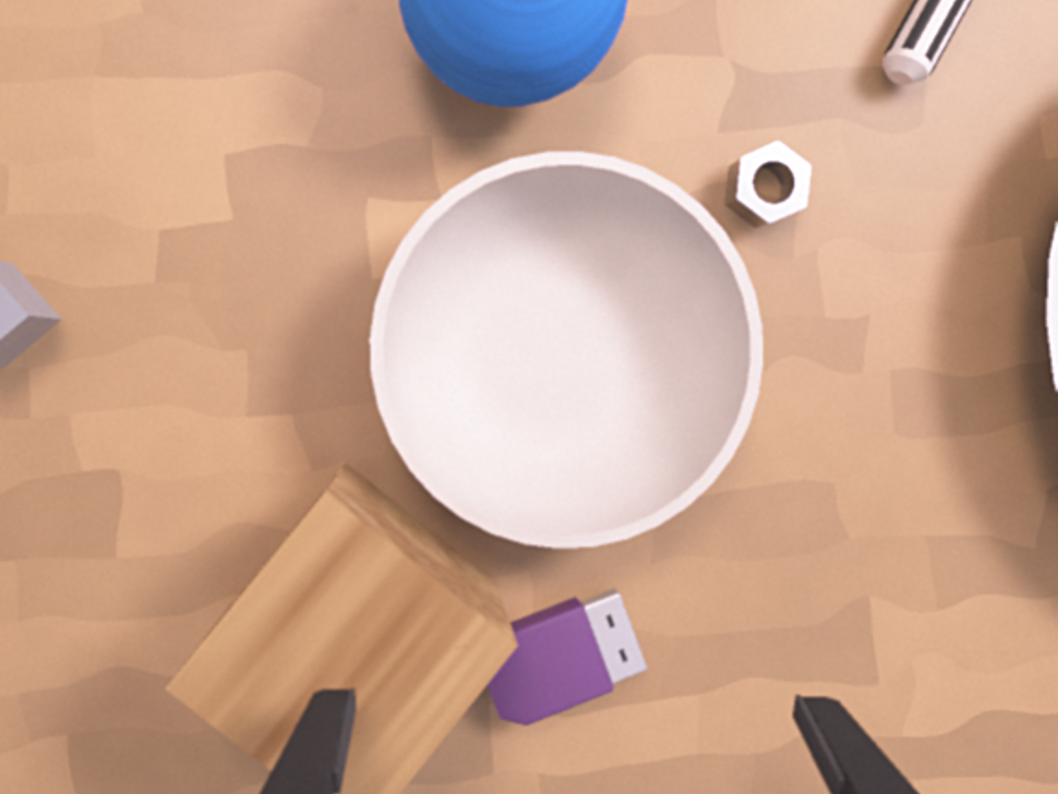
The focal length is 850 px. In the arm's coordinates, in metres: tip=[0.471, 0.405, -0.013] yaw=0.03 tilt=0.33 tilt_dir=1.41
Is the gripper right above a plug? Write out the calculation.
Plug: pixel (565, 658)
Spot straight below the gripper: (527, 599)
Gap right in the picture ≈ 0.009 m
Gap up in the picture ≈ -0.013 m
Picture right, in the arm's axes = (cos(yaw), sin(yaw)) = (cos(0.03), sin(0.03)) = (1.000, 0.030)
Picture up, in the arm's axes = (-sin(yaw), cos(yaw)) = (-0.030, 1.000)
Move = gap right × picture right + gap up × picture up = 0.009 × (1.000, 0.030) + (-0.013) × (-0.030, 1.000) = (0.009, -0.013) m
Goal = tip + move = (0.471, 0.405) + (0.009, -0.013) = (0.480, 0.392) m
Distance to move = √(0.009² + (-0.013)²) = 0.016 m
Lined up (within 0.02 m)? 0.016 < 0.02, so yes
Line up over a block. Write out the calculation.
Block: pixel (359, 630)
Spot straight below the gripper: (527, 599)
Gap right in the picture ≈ -0.044 m
Gap up in the picture ≈ 0.008 m (measured in the arm's xy plane; from this camera angle, the point appears below the landing spot)
Picture right, in the arm's axes = (cos(yaw), sin(yaw)) = (cos(0.03), sin(0.03)) = (1.000, 0.030)
Picture up, in the arm's axes = (-sin(yaw), cos(yaw)) = (-0.030, 1.000)
Move = gap right × picture right + gap up × picture up = -0.044 × (1.000, 0.030) + 0.008 × (-0.030, 1.000) = (-0.044, 0.007) m
Goal = tip + move = (0.471, 0.405) + (-0.044, 0.007) = (0.427, 0.412) m
Distance to move = √((-0.044)² + 0.007²) = 0.045 m
Lined up before moving (within 0.02 m)? 0.045 ≥ 0.02, so no
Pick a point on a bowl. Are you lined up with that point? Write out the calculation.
Bowl: pixel (565, 349)
Spot straight below the gripper: (527, 599)
Gap right in the picture ≈ 0.009 m
Gap up in the picture ≈ 0.070 m
Picture right, in the arm's axes = (cos(yaw), sin(yaw)) = (cos(0.03), sin(0.03)) = (1.000, 0.030)
Picture up, in the arm's axes = (-sin(yaw), cos(yaw)) = (-0.030, 1.000)
Move = gap right × picture right + gap up × picture up = 0.009 × (1.000, 0.030) + 0.070 × (-0.030, 1.000) = (0.007, 0.070) m
Goal = tip + move = (0.471, 0.405) + (0.007, 0.070) = (0.478, 0.475) m
Distance to move = √(0.007² + 0.070²) = 0.070 m
Lined up (within 0.02 m)? 0.070 ≥ 0.02, so no
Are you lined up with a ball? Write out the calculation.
Ball: pixel (512, 2)
Spot straight below the gripper: (527, 599)
Gap right in the picture ≈ -0.013 m
Gap up in the picture ≈ 0.144 m
Picture right, in the arm's axes = (cos(yaw), sin(yaw)) = (cos(0.03), sin(0.03)) = (1.000, 0.030)
Picture up, in the arm's axes = (-sin(yaw), cos(yaw)) = (-0.030, 1.000)
Move = gap right × picture right + gap up × picture up = -0.013 × (1.000, 0.030) + 0.144 × (-0.030, 1.000) = (-0.017, 0.144) m
Goal = tip + move = (0.471, 0.405) + (-0.017, 0.144) = (0.454, 0.549) m
Distance to move = √((-0.017)² + 0.144²) = 0.145 m
Lined up (within 0.02 m)? 0.145 ≥ 0.02, so no
